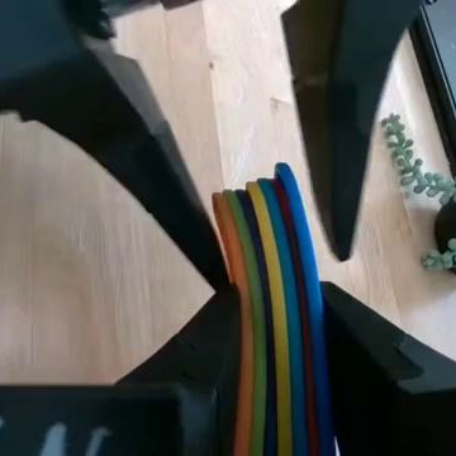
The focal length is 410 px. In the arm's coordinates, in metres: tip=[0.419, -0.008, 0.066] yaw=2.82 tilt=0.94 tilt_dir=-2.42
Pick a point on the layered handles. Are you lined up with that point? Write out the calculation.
Layered handles: pixel (247, 304)
Spot straight below the gripper: (270, 299)
Gap right in the picture ≈ -0.014 m
Gap up in the picture ≈ -0.005 m
Picture right, in the arm's axes = (cos(yaw), sin(yaw)) = (cos(2.82), sin(2.82)) = (-0.949, 0.316)
Picture up, in the arm's axes = (-sin(yaw), cos(yaw)) = (-0.316, -0.949)
Move = gap right × picture right + gap up × picture up = -0.014 × (-0.949, 0.316) + (-0.005) × (-0.316, -0.949) = (0.015, 0.000) m
Goal = tip + move = (0.419, -0.008) + (0.015, 0.000) = (0.434, -0.008) m
Distance to move = √(0.015² + 0.000²) = 0.015 m
Lined up (within 0.02 m)? 0.015 < 0.02, so yes
